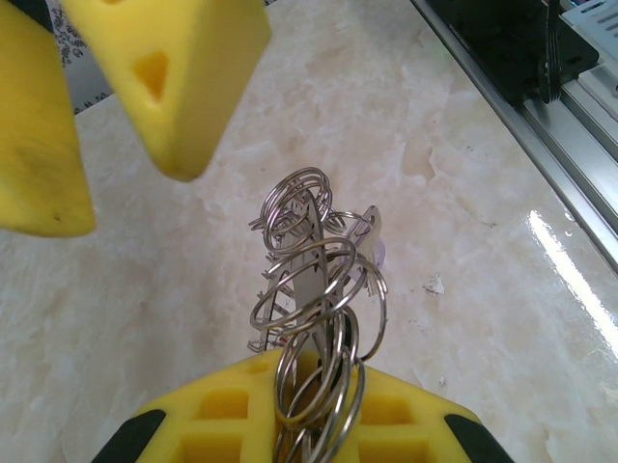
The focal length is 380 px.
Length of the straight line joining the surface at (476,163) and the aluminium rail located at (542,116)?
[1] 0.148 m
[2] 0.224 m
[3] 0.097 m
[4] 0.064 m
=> [4] 0.064 m
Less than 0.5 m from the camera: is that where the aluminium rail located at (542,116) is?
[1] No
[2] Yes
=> [2] Yes
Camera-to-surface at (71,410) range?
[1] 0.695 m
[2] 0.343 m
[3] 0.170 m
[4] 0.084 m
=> [2] 0.343 m
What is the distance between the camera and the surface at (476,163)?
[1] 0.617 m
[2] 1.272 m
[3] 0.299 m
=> [3] 0.299 m
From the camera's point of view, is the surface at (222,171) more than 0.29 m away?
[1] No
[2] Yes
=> [2] Yes
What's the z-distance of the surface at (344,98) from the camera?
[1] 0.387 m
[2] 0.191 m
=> [1] 0.387 m
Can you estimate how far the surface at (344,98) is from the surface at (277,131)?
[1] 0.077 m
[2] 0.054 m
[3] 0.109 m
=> [1] 0.077 m
